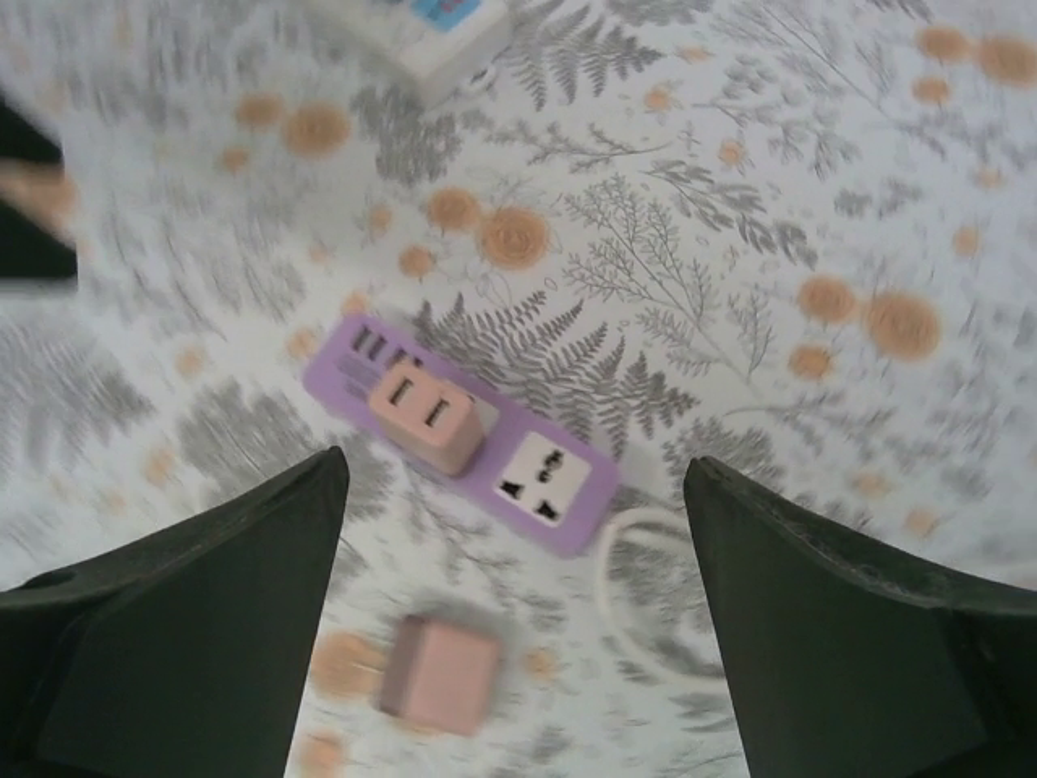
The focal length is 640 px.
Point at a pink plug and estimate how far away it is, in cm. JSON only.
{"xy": [423, 412], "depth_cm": 25.3}
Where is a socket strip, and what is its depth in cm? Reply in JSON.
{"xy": [365, 347], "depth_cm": 31.4}
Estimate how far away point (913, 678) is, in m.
0.062
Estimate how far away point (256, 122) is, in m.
0.399
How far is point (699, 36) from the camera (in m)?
0.407
